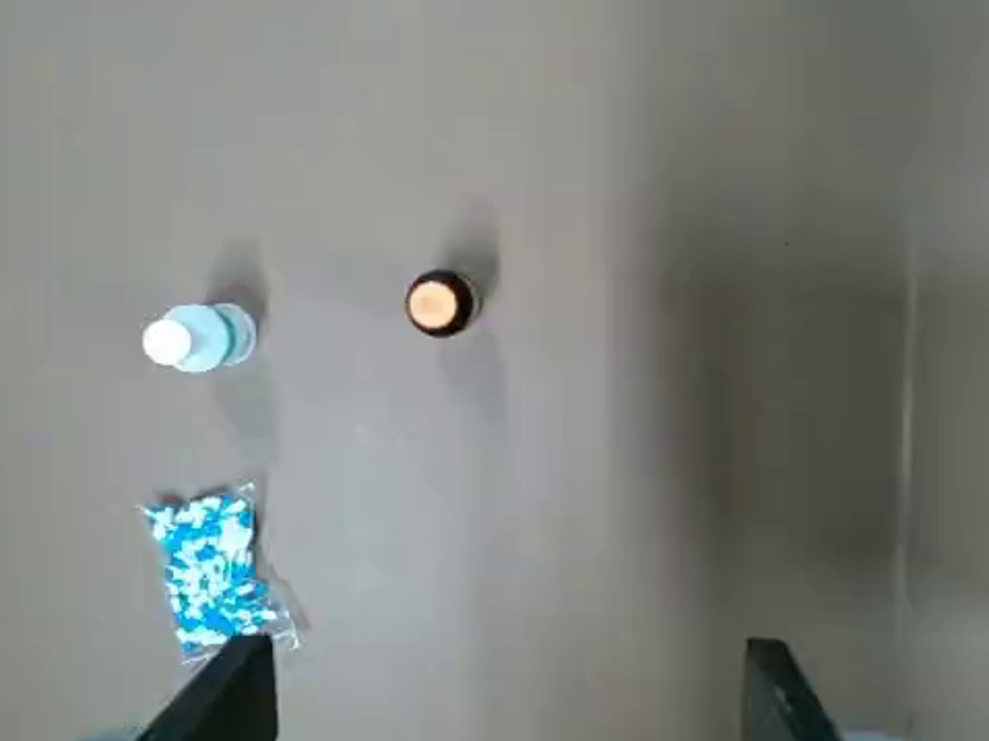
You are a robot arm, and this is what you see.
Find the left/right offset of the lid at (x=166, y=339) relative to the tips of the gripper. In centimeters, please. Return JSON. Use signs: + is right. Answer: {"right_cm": -24.4}
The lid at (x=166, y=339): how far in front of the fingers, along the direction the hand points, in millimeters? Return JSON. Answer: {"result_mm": 351}
